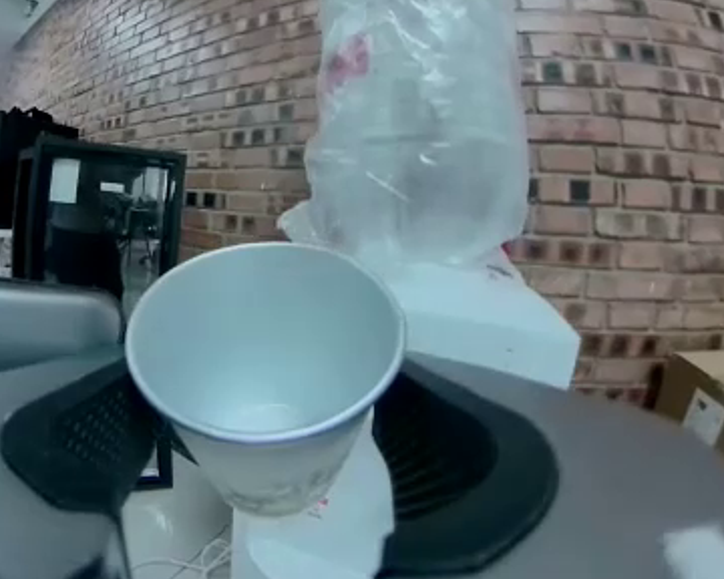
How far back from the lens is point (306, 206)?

About 33.3 centimeters

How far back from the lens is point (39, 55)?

About 85.7 centimeters

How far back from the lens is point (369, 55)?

About 24.1 centimeters

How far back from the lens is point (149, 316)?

About 7.0 centimeters

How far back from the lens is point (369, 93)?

About 25.0 centimeters

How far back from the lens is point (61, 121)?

About 87.2 centimeters

